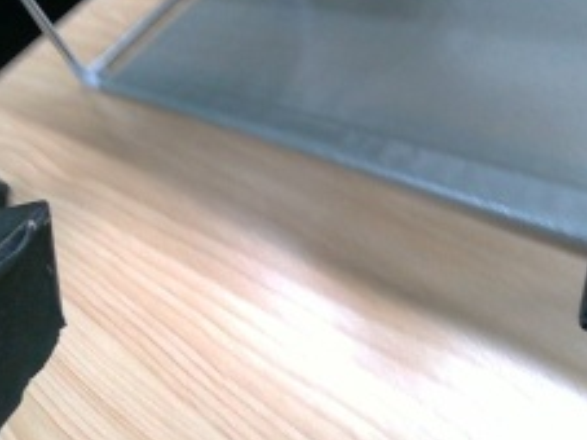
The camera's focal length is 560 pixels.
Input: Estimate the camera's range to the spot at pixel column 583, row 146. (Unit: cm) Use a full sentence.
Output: The spot at pixel column 583, row 146 lies at roughly 26.8 cm from the camera.
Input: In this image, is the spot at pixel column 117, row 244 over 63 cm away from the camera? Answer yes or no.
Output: no
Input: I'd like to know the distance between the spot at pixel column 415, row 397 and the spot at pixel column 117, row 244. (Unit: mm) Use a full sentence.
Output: As the crow flies, the spot at pixel column 415, row 397 to the spot at pixel column 117, row 244 is 211 mm.
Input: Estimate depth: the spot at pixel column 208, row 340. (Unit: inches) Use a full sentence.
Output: In camera coordinates, the spot at pixel column 208, row 340 has a depth of 11.2 in.
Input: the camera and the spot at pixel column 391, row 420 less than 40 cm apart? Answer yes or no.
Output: yes
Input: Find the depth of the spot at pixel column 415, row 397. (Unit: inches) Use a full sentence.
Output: Measured from the camera, the spot at pixel column 415, row 397 is 9.1 in away.
